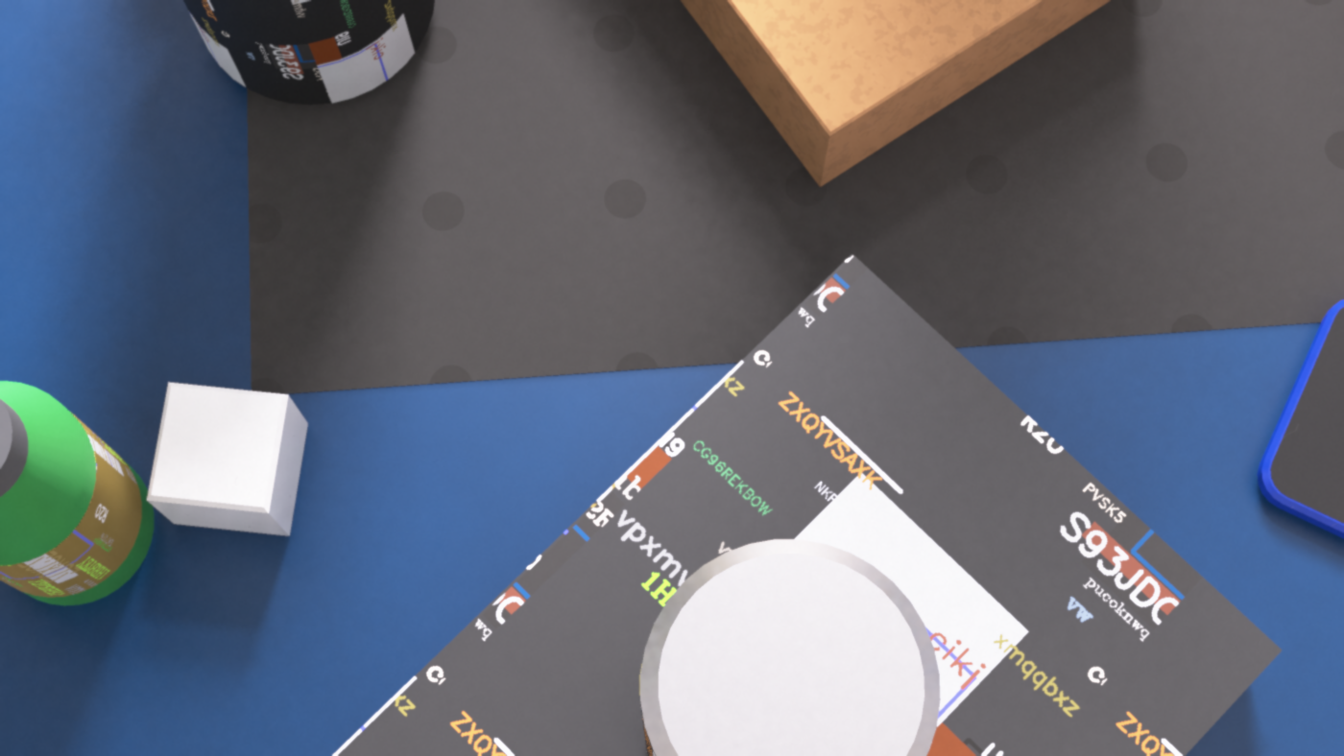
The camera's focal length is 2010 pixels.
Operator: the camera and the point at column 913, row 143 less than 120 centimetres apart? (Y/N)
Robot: Y
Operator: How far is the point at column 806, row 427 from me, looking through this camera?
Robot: About 58.0 centimetres from the camera.
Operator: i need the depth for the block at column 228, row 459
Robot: Looks like 56.9 centimetres.
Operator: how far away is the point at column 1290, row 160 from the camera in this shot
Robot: I'd estimate 63.1 centimetres.
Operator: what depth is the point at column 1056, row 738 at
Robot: The point at column 1056, row 738 sits about 55.5 centimetres away.
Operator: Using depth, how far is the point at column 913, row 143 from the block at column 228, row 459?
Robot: approx 23.2 centimetres
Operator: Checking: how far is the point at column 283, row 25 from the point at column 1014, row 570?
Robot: About 26.0 centimetres, straight-line.
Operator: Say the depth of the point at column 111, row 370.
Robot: The point at column 111, row 370 sits about 61.3 centimetres away.
